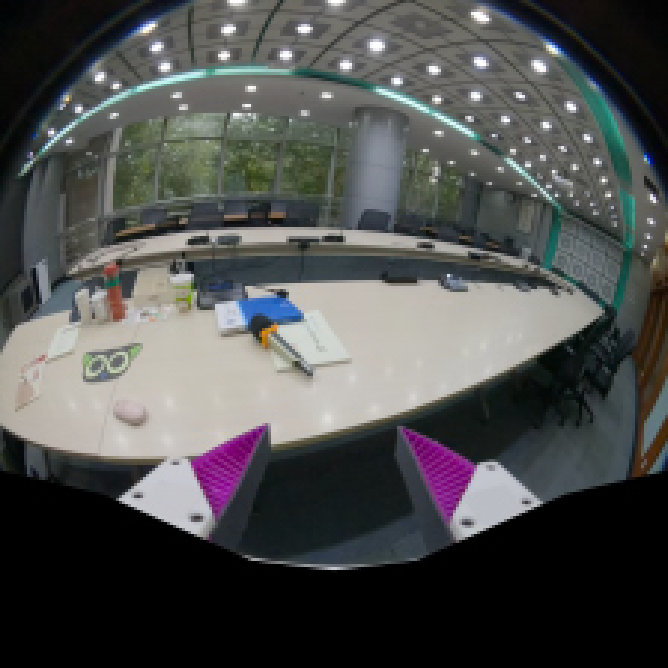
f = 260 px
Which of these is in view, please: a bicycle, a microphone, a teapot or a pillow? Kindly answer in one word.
Microphone

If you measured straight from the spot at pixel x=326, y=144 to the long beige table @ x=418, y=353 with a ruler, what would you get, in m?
5.96m

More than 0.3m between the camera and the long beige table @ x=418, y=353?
Yep

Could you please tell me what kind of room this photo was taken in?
It looks like a large conference room with long, pale tables.

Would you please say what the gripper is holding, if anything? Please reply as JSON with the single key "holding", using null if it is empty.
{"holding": null}

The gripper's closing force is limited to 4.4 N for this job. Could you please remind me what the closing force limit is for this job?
It is 4.4 N.

